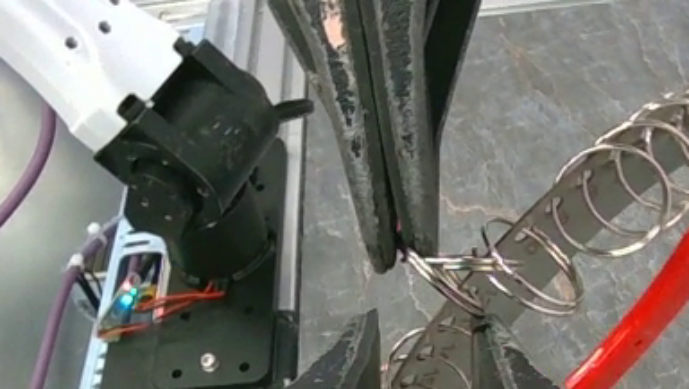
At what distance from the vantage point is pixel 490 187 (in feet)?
1.72

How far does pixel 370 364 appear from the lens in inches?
4.74

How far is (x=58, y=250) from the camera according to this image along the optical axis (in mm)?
552

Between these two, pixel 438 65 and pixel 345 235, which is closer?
pixel 438 65

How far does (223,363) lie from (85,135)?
0.492 feet

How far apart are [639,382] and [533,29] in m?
0.32

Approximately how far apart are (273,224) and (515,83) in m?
0.22

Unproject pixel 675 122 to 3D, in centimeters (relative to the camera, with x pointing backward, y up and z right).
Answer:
(-15.6, 1.5, 6.9)

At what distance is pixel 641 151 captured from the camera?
0.15m

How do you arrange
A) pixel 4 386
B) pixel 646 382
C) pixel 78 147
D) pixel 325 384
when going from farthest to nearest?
pixel 78 147 > pixel 4 386 > pixel 646 382 > pixel 325 384

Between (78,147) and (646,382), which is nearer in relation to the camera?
(646,382)

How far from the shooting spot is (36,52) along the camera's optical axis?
1.271ft

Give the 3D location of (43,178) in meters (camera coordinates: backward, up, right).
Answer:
(-0.601, 0.011, -0.219)

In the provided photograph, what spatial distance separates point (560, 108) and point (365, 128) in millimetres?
463

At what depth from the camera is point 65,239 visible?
21.95 inches

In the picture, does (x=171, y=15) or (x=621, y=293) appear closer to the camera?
(x=621, y=293)

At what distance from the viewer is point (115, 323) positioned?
0.48 m

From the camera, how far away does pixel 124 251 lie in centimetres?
54.1

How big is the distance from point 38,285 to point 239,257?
0.15 meters

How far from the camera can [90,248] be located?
1.782 feet

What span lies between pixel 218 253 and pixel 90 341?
0.339 feet

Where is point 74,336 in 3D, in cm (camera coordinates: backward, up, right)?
(-50.2, -8.9, -16.7)

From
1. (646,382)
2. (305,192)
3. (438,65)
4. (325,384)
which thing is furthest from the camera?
(305,192)
